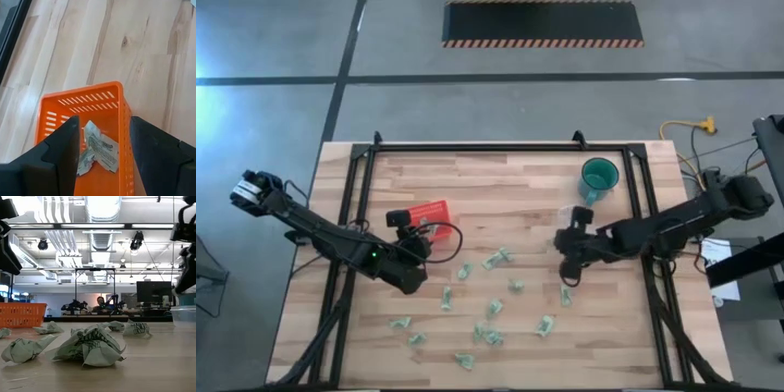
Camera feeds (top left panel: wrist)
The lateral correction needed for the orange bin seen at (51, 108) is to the left.
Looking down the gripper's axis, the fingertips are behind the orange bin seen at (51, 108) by 13.0 cm.
